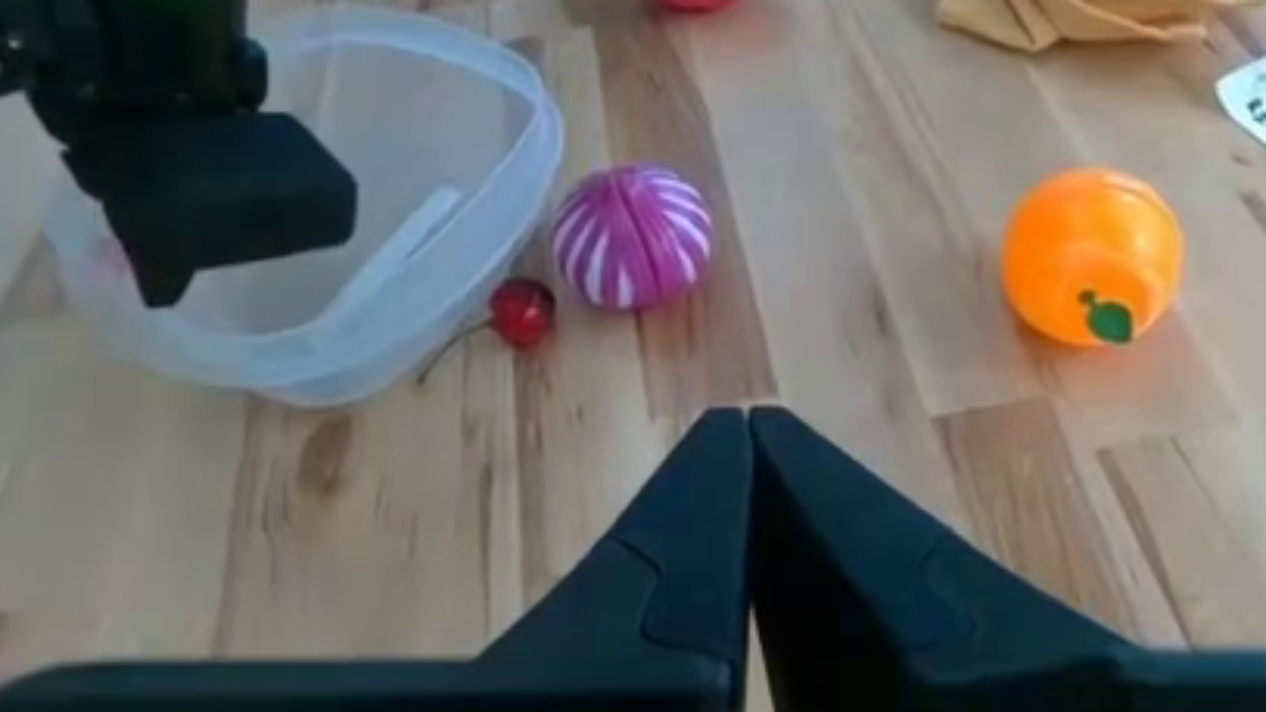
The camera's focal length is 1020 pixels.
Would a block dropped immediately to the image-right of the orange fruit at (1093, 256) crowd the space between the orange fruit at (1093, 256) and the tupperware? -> No.
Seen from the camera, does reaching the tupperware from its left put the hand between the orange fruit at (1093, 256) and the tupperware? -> No.
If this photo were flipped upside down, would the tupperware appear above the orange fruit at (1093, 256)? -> No.
